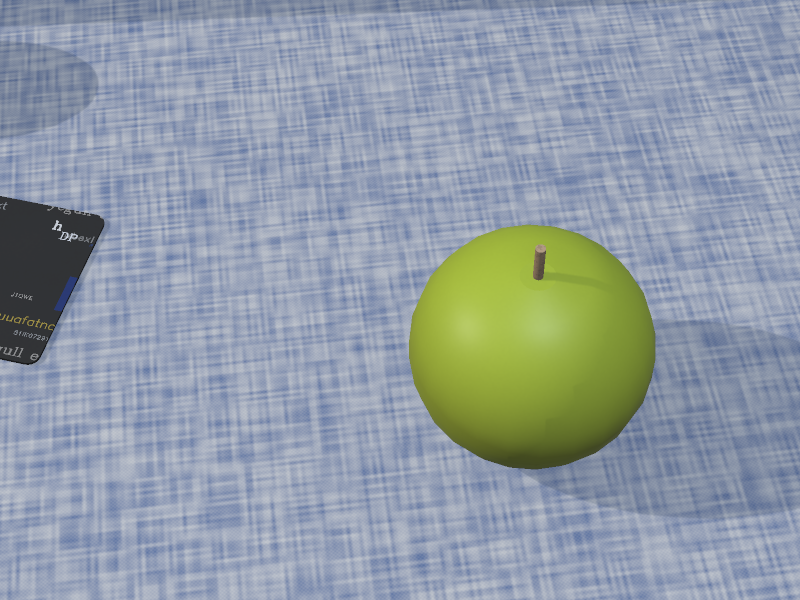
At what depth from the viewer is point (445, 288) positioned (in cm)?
38.0

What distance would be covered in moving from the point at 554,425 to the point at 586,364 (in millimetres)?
16

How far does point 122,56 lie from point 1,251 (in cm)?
8.4

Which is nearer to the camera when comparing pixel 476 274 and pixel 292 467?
pixel 476 274

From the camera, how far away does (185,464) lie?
0.408m

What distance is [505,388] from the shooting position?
0.367 m

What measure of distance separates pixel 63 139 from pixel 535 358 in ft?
0.606

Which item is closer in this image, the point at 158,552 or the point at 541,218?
the point at 158,552

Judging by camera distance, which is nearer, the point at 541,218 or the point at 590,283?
the point at 590,283

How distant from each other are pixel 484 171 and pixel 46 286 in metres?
0.131

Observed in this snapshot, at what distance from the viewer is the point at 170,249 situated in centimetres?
45.1

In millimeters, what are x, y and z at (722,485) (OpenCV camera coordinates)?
(82, 47, 402)

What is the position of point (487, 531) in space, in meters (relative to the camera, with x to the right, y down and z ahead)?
(0.022, 0.057, 0.395)

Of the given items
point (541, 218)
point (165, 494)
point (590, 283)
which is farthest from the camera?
point (541, 218)

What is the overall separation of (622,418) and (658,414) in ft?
0.125

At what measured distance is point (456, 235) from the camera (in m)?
0.454

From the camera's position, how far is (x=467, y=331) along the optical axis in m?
0.370

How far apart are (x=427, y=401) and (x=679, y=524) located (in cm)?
7.1

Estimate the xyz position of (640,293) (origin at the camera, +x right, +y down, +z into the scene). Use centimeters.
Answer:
(5.8, -0.2, 38.7)

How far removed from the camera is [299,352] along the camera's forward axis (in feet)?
1.407

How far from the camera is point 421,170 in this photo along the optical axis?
46.9 centimetres

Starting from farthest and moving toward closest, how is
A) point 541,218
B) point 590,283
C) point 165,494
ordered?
point 541,218, point 165,494, point 590,283

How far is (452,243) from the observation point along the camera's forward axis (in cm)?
45.2
